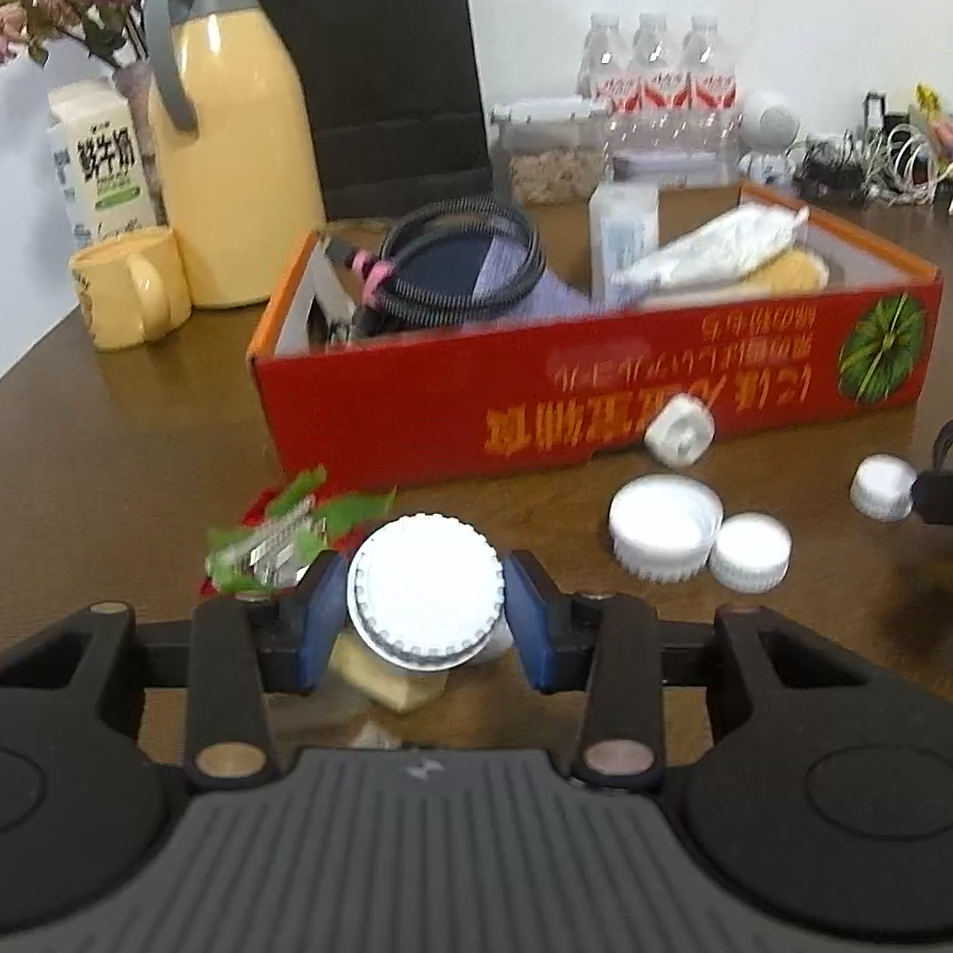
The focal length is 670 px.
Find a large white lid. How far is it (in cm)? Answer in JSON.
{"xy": [426, 592], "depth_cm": 14.7}
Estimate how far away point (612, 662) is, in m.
0.081
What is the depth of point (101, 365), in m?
0.471
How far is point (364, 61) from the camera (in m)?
0.585
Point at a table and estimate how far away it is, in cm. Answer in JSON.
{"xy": [95, 450], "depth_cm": 35.2}
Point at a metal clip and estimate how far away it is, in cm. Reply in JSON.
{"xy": [277, 539], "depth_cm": 20.8}
